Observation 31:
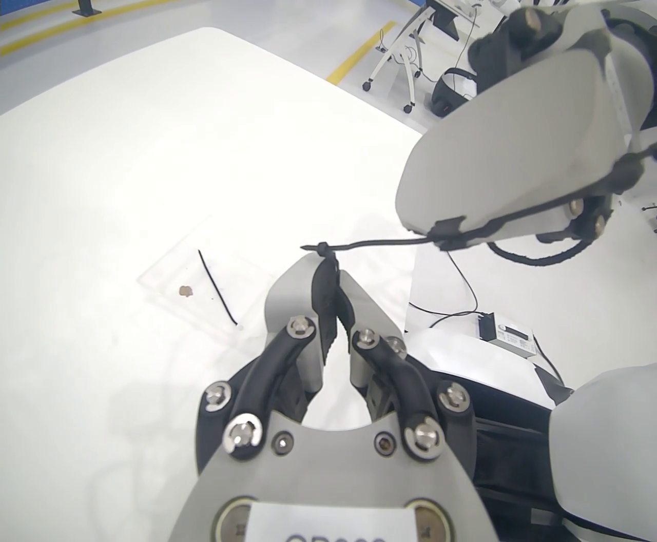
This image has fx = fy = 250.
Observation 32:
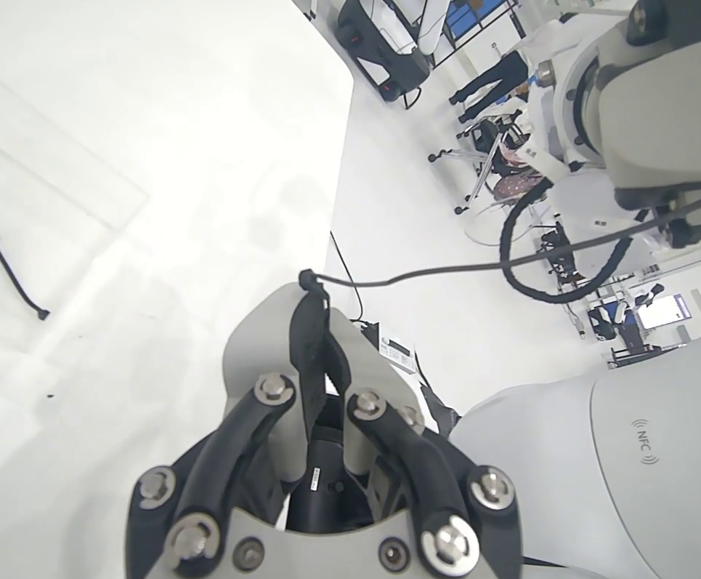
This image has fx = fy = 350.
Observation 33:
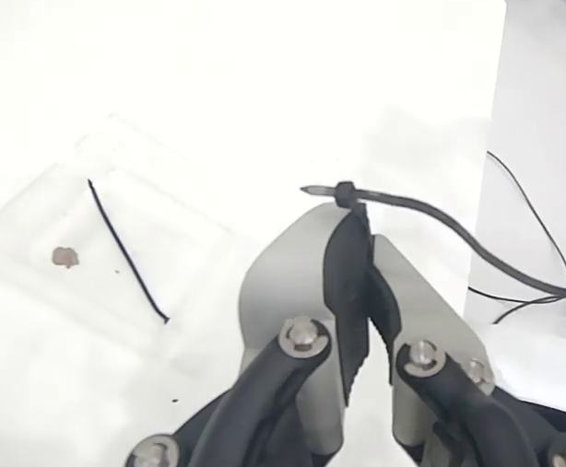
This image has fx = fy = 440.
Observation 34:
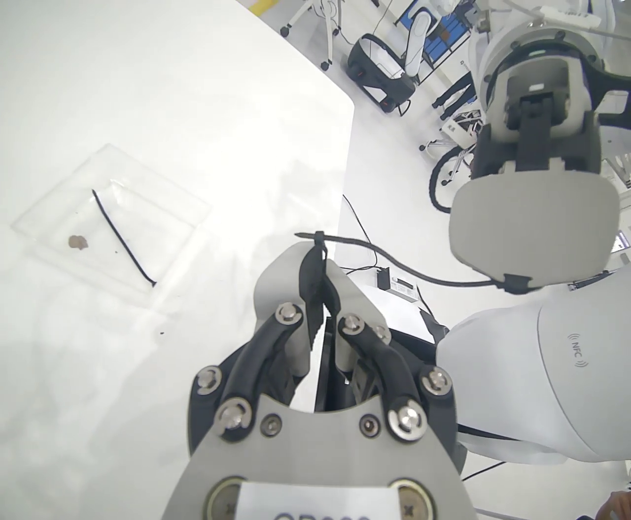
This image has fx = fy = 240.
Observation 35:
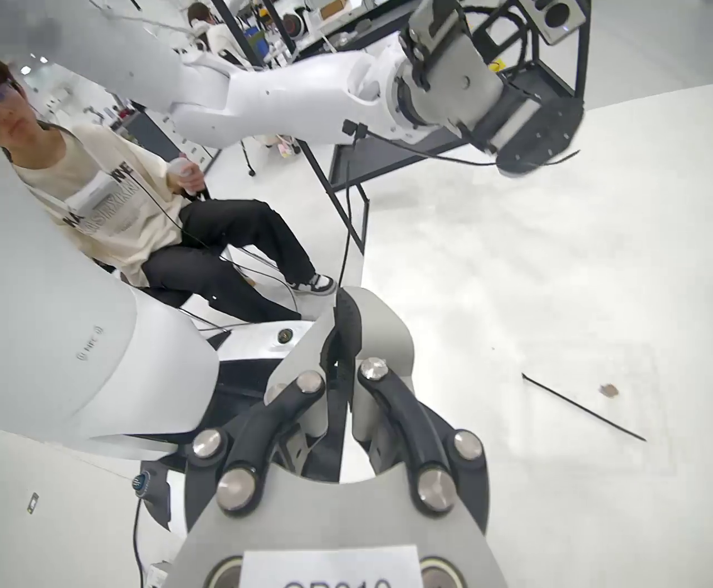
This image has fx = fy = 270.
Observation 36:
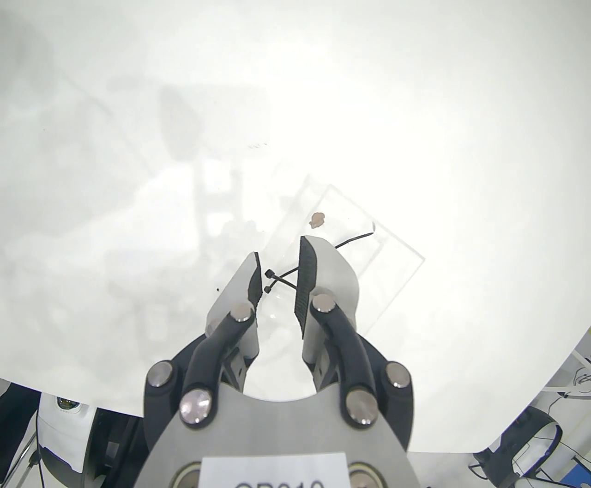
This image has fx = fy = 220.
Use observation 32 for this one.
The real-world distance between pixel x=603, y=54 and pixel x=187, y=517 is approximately 21 cm.
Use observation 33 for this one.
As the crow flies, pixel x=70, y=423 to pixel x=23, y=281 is 8 cm.
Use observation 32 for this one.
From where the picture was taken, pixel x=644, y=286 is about 474 cm away.
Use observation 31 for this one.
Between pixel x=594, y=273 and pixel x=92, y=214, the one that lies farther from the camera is pixel x=594, y=273.
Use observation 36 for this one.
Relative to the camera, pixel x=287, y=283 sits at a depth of 19 cm.
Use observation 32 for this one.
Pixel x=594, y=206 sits 23 cm from the camera.
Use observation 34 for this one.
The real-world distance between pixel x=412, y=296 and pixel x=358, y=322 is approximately 134 cm.
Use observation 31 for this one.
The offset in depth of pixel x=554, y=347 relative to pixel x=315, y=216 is 95 cm.
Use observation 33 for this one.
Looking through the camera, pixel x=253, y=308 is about 10 cm away.
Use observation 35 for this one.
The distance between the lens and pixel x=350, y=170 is 84 cm.
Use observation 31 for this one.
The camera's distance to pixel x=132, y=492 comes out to 16 cm.
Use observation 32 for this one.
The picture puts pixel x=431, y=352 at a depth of 183 cm.
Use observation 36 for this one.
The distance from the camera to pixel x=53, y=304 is 16 cm.
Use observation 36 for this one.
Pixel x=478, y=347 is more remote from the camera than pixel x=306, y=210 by 9 cm.
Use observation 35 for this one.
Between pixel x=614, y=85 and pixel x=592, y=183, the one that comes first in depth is pixel x=592, y=183.
